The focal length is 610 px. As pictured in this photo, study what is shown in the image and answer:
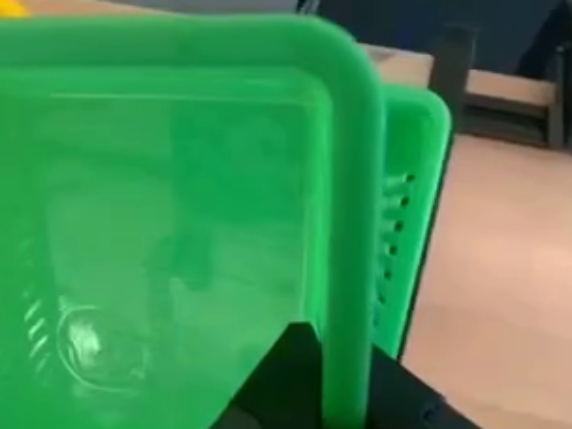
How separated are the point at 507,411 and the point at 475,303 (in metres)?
0.064

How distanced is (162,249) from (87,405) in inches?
2.23

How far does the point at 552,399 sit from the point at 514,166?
0.135 meters

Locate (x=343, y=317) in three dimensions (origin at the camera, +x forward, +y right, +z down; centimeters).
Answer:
(7.3, 0.7, 1.2)

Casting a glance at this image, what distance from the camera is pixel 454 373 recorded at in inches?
13.98

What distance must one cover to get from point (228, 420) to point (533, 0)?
27.77 inches

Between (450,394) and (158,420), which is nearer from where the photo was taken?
(158,420)

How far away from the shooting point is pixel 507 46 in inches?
26.22

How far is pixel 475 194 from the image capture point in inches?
13.65

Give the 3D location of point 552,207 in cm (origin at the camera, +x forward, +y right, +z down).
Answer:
(34.0, 14.7, -0.3)

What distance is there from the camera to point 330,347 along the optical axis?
73 mm

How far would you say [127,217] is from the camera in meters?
0.159

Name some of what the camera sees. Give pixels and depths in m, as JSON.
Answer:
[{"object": "top green basket", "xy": [19, 262], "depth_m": 0.167}]

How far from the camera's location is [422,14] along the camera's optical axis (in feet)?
2.250

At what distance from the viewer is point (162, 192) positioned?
0.156m

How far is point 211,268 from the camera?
160 millimetres

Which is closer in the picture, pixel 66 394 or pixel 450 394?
pixel 66 394
